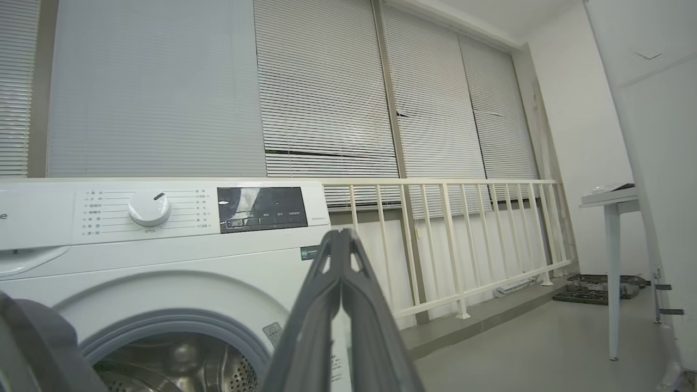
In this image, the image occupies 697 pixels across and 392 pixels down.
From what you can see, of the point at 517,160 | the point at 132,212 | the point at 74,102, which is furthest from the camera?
the point at 517,160

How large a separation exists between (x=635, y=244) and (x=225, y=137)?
282.3 cm

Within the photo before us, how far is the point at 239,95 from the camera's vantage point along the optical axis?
1.329 metres

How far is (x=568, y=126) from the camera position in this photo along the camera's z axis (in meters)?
2.206

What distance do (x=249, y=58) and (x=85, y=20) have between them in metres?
0.706

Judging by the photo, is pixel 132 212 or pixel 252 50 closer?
pixel 132 212

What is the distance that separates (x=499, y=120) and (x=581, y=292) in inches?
56.16

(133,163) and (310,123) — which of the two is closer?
(133,163)

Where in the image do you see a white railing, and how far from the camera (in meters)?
[446, 239], 1.741 meters

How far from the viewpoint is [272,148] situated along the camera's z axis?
1.361m

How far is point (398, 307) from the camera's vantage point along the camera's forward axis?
1.555 m

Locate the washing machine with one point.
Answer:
(179, 245)

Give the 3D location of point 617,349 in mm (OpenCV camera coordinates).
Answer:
(1166, 689, 1085)

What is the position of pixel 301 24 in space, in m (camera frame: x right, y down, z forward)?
(-0.272, -0.991, 1.581)

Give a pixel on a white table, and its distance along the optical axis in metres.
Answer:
(610, 201), 0.954 metres

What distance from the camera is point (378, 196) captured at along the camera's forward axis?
1.539 m

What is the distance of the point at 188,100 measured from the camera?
1.221 metres

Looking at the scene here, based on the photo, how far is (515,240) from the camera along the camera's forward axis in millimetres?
1966

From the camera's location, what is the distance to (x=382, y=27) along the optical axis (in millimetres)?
1856

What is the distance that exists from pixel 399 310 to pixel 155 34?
189.7cm
